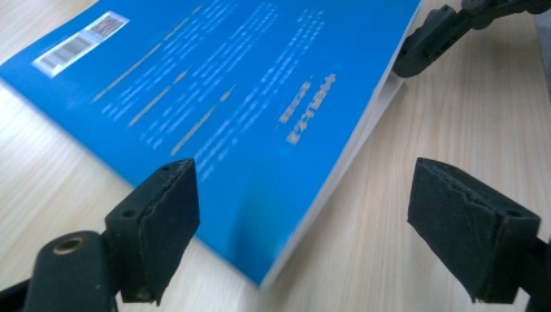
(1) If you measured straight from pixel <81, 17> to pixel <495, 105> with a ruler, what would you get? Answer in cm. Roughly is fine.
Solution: 31 centimeters
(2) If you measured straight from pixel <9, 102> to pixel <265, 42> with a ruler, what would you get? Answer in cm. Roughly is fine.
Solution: 21 centimeters
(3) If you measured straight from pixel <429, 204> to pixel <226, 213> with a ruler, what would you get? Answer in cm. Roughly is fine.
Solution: 9 centimeters
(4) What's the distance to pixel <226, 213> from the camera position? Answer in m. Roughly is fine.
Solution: 0.13 meters
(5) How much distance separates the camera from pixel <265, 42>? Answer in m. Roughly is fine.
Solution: 0.18 meters
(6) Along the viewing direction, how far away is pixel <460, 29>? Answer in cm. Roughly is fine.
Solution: 15 centimeters
